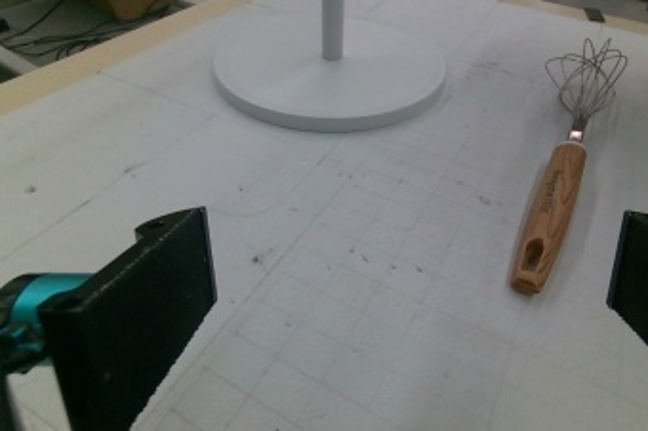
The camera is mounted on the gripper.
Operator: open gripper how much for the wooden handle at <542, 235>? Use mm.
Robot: around 22 mm
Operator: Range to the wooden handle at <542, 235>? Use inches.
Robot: around 9.0 in
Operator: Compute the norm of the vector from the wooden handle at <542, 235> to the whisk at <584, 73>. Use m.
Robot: around 0.263 m
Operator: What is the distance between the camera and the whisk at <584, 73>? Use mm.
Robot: around 411 mm
